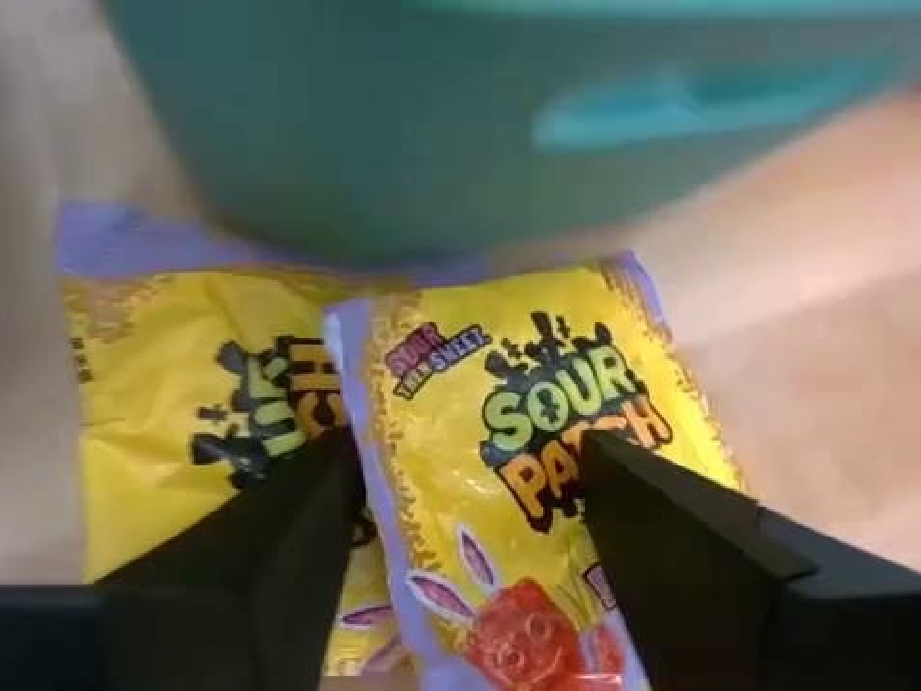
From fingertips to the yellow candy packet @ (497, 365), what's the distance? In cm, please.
2.7 cm
